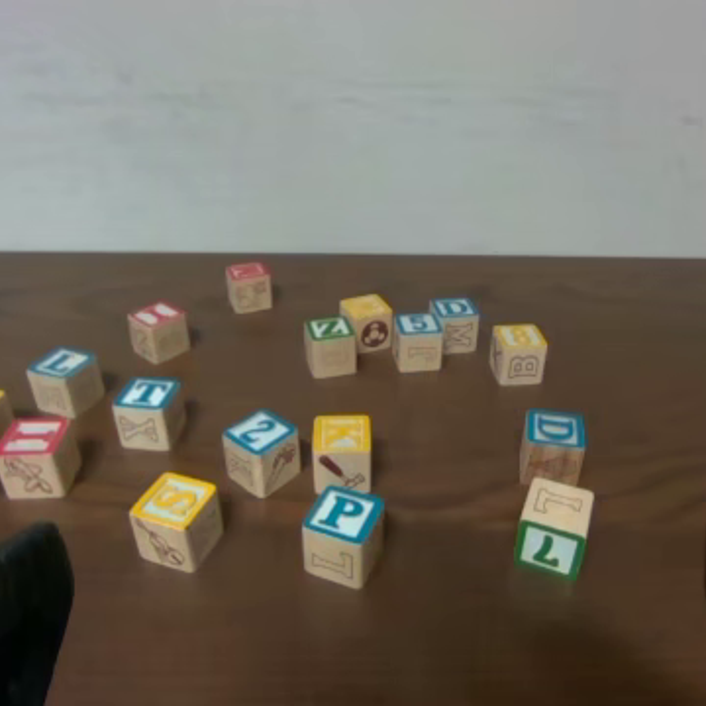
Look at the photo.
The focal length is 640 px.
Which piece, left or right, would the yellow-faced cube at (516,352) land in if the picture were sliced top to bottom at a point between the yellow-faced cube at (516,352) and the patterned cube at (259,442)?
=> Right.
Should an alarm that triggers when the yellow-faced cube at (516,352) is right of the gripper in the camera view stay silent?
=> No.
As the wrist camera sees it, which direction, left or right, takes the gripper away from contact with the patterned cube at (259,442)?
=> Right.
